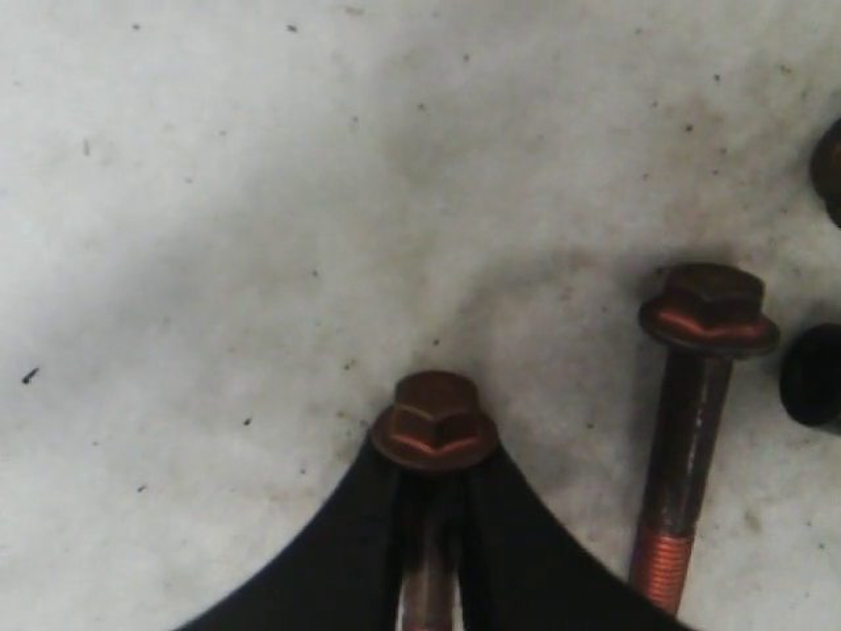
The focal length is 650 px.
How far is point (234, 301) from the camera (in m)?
0.100
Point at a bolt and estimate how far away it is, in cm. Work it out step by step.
Location: (434, 422)
Endpoints: (380, 452), (478, 401)
Size in pixels = √((478 − 380)² + (452 − 401)²) = 110 px
Real size ≈ 1.7 cm
Depth = focal length × real size / size in pixels = 650 × 1.7 / 110 = 10.0 cm
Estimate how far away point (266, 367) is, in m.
0.104
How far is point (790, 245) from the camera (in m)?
0.102
